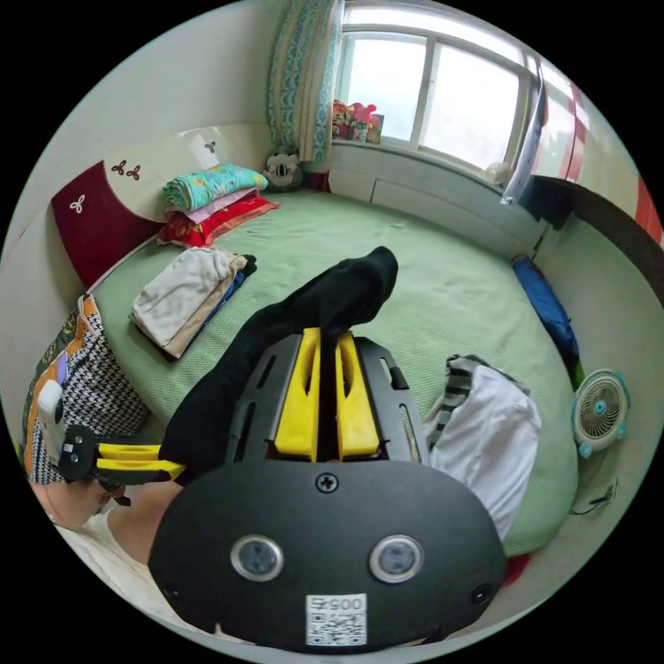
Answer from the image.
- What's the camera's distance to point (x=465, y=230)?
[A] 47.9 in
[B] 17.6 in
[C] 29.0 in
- A
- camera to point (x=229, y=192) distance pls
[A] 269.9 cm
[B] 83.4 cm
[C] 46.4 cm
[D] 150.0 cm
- B
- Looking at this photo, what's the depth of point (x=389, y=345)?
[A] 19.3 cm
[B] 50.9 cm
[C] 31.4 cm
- B
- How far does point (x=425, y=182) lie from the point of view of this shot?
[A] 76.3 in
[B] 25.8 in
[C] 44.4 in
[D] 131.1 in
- C
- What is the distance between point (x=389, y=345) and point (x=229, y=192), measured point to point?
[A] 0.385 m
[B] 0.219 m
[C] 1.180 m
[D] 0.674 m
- C
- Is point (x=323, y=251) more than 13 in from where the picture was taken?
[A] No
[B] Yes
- B
